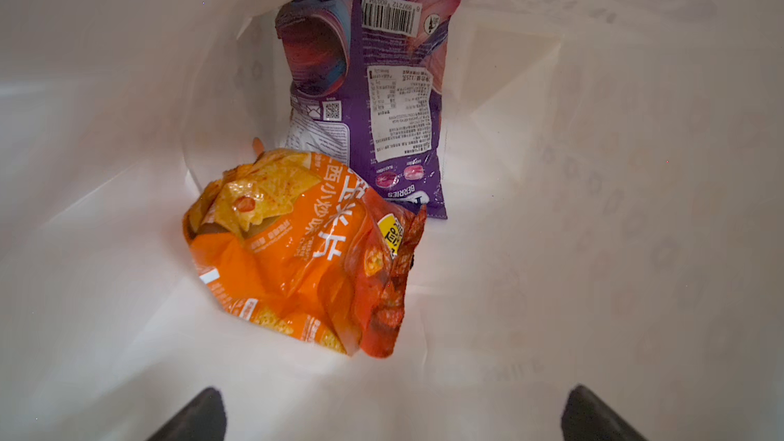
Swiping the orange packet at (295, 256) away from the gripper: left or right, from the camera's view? left
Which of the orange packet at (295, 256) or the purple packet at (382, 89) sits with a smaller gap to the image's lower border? the orange packet
